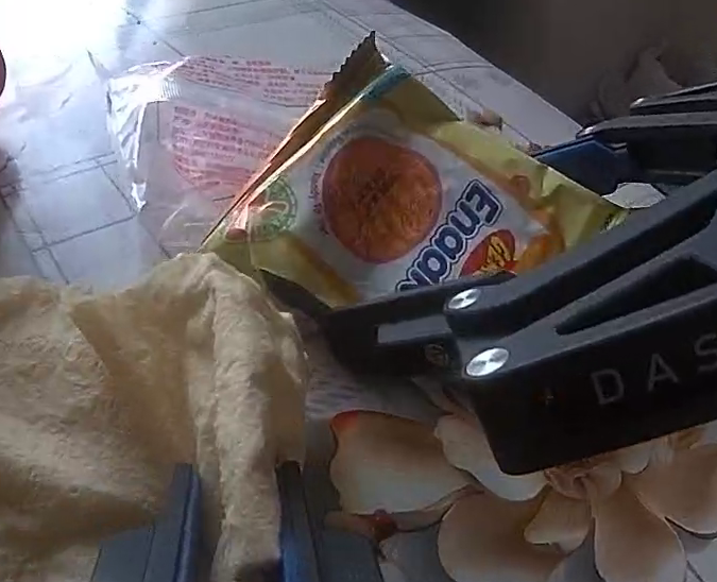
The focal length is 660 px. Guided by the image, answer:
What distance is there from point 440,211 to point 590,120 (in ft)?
4.72

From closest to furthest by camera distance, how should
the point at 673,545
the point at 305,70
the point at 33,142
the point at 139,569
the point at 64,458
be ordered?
the point at 139,569 < the point at 64,458 < the point at 673,545 < the point at 33,142 < the point at 305,70

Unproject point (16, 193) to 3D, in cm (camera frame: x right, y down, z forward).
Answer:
(-10.8, -3.3, 18.7)

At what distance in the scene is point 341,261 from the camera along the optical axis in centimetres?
16.6

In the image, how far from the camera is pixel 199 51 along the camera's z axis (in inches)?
10.82

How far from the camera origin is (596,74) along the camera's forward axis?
140.5 cm

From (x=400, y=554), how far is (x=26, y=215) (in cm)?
14.6

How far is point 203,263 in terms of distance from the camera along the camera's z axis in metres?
0.14

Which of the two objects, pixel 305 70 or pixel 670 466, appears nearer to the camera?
pixel 670 466

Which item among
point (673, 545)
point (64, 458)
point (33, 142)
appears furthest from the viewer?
point (33, 142)

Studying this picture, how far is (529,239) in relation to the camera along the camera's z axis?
0.17m

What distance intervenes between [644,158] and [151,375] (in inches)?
5.68

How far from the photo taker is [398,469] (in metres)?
0.15

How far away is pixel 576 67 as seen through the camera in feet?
4.39

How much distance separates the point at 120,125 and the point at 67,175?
0.03 m

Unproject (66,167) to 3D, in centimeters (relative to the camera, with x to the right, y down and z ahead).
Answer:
(-9.6, -4.3, 20.1)

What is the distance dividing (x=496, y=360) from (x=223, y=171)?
125 millimetres

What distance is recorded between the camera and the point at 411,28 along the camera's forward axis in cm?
34.1

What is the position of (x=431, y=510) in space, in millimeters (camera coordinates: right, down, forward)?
(18, 51, 146)

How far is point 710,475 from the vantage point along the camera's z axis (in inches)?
6.77

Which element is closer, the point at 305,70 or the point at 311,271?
the point at 311,271

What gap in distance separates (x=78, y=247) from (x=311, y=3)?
8.88 inches

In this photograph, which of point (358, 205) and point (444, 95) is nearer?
point (358, 205)
